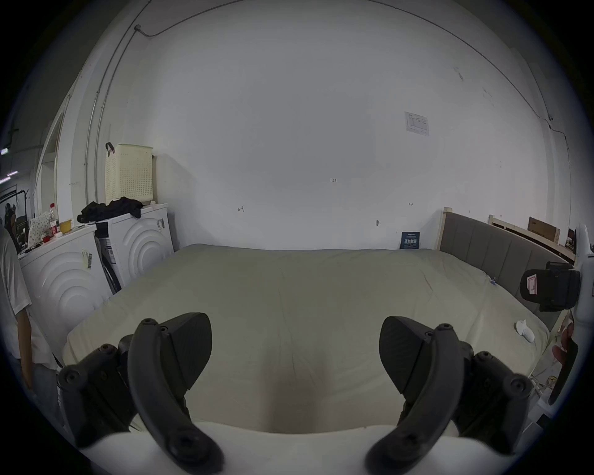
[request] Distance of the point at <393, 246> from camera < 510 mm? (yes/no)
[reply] No.
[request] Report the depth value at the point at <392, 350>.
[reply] It's 7.6 cm away.
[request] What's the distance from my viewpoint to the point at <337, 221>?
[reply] 118.6 cm, roughly.
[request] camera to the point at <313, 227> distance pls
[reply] About 120.3 cm from the camera.
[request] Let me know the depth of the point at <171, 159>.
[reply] Approximately 109.2 cm.
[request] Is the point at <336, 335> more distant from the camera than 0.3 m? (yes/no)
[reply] Yes.
